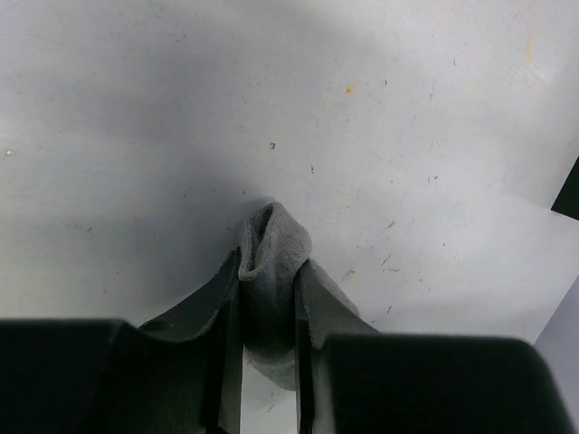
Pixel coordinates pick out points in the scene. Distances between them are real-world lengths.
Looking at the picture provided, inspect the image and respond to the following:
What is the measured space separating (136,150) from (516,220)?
0.32 m

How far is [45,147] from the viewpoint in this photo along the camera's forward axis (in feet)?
0.35

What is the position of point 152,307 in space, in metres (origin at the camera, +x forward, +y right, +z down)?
(0.151, -0.058, 0.038)

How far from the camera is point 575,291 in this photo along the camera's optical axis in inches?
22.40

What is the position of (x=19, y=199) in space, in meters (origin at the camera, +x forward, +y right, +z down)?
(0.107, -0.083, -0.006)

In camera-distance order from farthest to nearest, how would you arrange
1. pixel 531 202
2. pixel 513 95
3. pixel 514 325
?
pixel 514 325 > pixel 531 202 > pixel 513 95

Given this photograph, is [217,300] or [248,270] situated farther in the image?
[248,270]

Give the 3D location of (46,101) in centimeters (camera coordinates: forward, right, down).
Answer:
(10.1, -7.0, -3.4)

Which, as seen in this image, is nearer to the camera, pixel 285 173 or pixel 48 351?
pixel 48 351

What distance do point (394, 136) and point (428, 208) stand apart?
69mm

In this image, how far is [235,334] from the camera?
7.6 cm

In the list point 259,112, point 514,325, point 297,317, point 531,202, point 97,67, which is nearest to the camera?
point 297,317

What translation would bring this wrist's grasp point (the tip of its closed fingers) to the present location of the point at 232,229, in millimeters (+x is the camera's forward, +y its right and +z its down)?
(6, -19, -13)

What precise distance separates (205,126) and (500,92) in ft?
0.62

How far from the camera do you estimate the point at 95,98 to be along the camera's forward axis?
10.7 cm

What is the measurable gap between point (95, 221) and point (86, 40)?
0.06 metres

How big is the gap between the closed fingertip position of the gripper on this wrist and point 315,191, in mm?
43

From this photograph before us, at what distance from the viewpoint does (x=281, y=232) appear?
0.14 m

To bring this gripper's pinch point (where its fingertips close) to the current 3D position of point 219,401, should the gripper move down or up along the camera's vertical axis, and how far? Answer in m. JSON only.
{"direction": "down", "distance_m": 0.016}

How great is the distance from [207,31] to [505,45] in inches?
6.98

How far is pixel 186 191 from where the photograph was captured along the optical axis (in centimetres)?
13.6

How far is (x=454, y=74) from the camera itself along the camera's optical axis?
0.19 m

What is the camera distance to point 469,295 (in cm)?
33.1

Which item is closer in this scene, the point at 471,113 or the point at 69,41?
the point at 69,41

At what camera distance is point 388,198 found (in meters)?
0.20

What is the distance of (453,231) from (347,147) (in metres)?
0.14

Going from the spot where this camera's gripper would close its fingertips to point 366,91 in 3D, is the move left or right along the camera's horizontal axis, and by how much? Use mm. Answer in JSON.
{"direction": "right", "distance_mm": 42}
